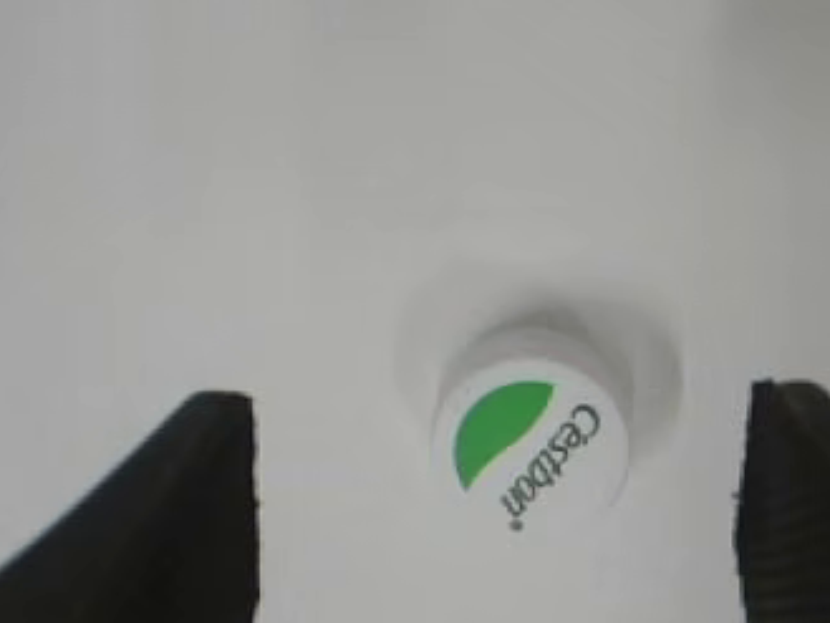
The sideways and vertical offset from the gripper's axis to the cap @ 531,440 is 6 mm right and 43 mm down.
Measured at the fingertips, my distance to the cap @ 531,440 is 82 mm.
